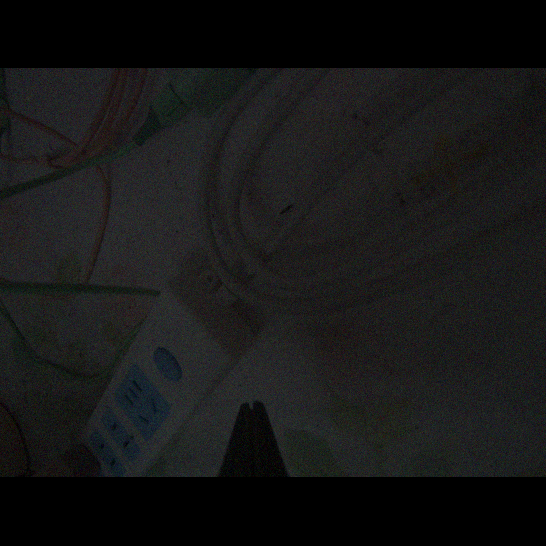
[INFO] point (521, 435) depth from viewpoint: 10.1 cm.
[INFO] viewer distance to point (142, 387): 12.0 cm.
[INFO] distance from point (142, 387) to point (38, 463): 25.1 cm.
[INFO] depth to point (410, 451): 11.3 cm.
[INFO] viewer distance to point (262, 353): 13.1 cm.
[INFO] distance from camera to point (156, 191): 14.2 cm.
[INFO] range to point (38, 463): 21.9 cm.
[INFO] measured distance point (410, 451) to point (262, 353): 8.3 cm.
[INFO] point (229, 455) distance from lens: 6.1 cm.
